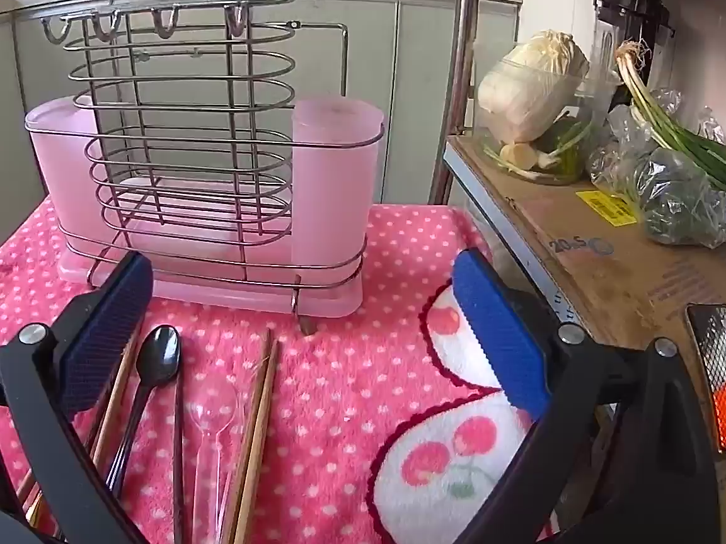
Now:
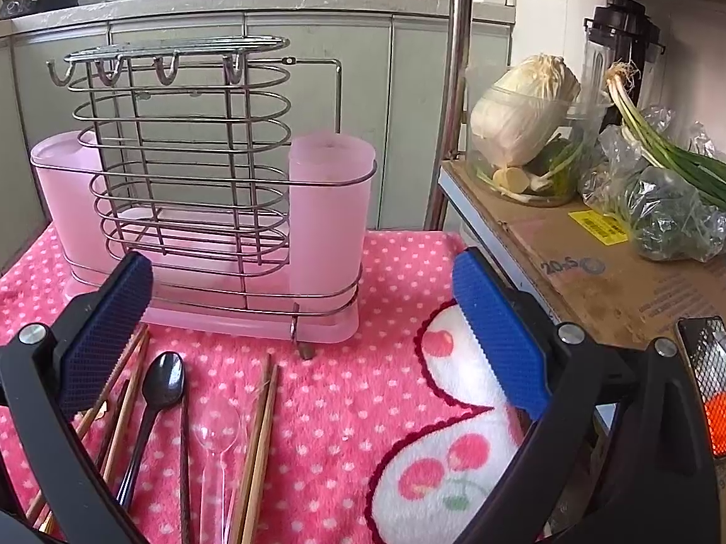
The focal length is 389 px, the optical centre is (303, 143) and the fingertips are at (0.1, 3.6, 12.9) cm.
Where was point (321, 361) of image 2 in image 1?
[323, 336]
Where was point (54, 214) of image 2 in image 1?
[49, 183]
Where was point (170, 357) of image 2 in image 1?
[166, 331]
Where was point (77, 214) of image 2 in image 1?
[73, 181]
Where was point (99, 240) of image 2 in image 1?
[95, 209]
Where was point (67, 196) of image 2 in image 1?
[62, 162]
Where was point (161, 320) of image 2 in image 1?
[157, 292]
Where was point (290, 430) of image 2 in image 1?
[289, 409]
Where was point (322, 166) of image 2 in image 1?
[327, 129]
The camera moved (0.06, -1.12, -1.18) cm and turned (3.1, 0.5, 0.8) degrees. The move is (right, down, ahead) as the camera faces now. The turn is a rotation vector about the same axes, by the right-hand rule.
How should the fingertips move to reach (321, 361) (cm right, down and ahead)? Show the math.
Match in image 1: (323, 336)
Lens distortion: too large to triangulate
Estimated depth: about 28.2 cm
Right of the camera: about 1.5 cm
Down from the camera: about 17.8 cm
Offset = (right, down, depth) - fingertips = (1.5, 17.8, 28.2) - (0.1, 3.6, 12.9) = (1.4, 14.2, 15.3) cm
Between the fingers? no
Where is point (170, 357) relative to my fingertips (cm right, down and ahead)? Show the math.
Match in image 1: (166, 331)
Lens distortion: too large to triangulate
Estimated depth: about 26.4 cm
Right of the camera: about -10.7 cm
Down from the camera: about 17.2 cm
Offset = (right, down, depth) - fingertips = (-10.7, 17.2, 26.4) - (0.1, 3.6, 12.9) = (-10.8, 13.6, 13.5) cm
Between the fingers? no
